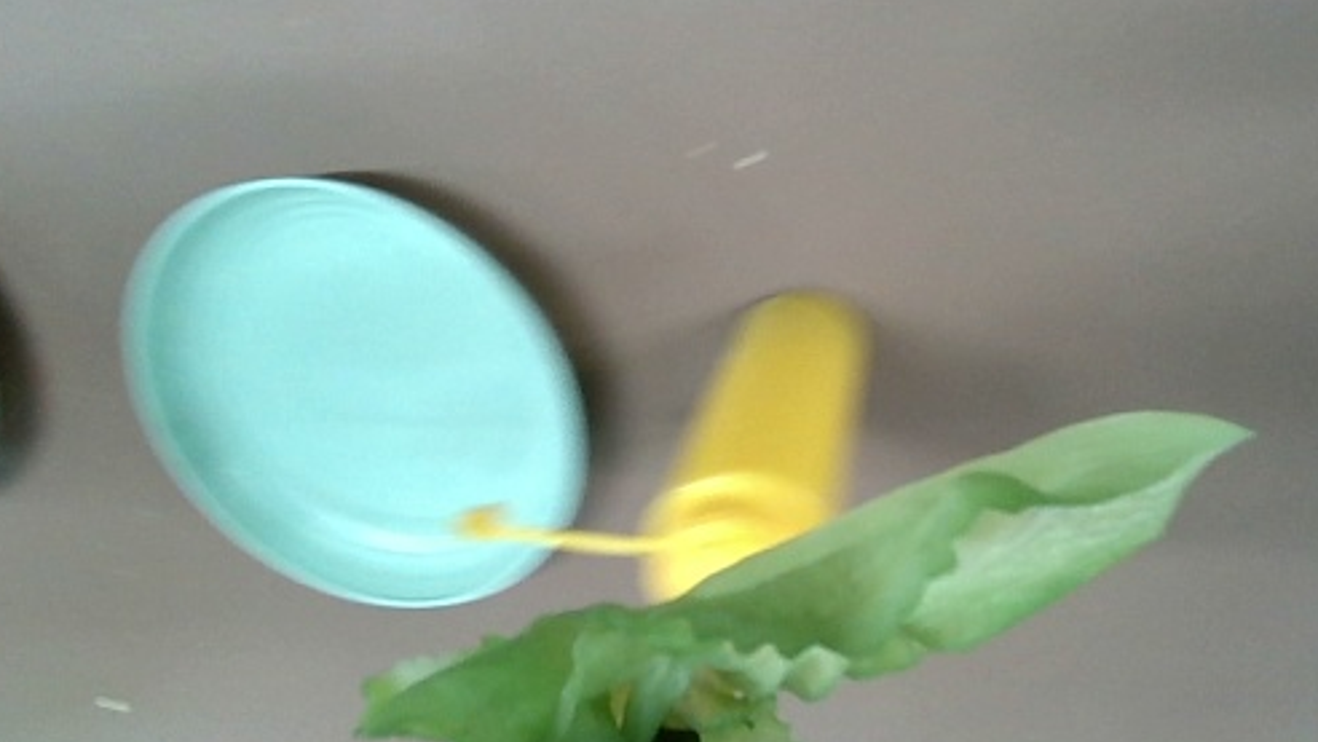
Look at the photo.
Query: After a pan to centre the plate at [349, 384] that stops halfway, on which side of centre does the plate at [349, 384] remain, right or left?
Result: left
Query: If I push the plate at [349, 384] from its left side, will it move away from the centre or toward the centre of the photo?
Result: toward the centre
